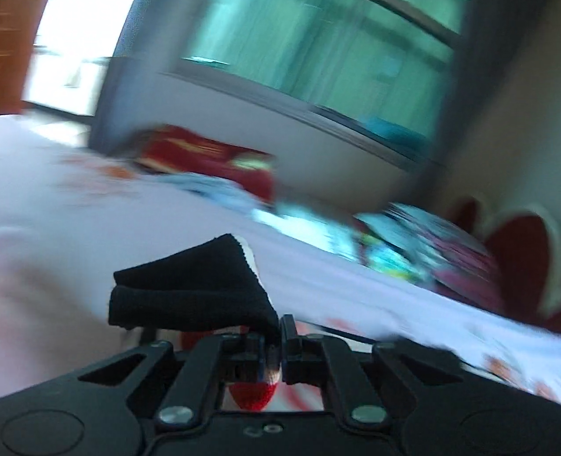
> I'd like the distance from the camera to the spot at (71, 107). Use m. Number only.
2.477
> Need depth of the spot at (269, 184) from the camera. Use m. Number only.
1.500
> I'm wondering how far the spot at (8, 177) is from the spot at (402, 410). Use m. Number only.
0.513
> At what distance from the camera does the spot at (8, 177) appear (m)? Number only.
0.343
> How far away from the viewer does the spot at (291, 254) sit (m)? Number only.
0.536
